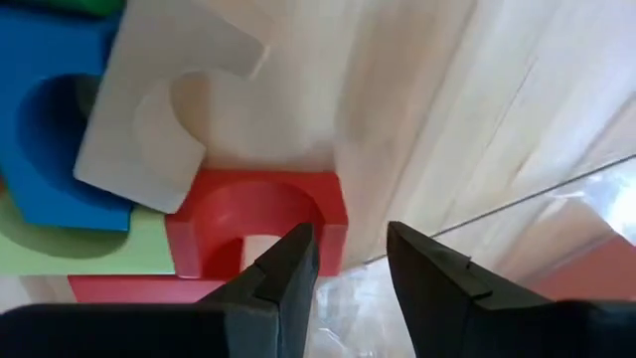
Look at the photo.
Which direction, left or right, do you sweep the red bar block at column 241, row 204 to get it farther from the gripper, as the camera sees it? Left
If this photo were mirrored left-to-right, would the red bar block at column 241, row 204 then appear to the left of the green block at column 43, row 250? Yes
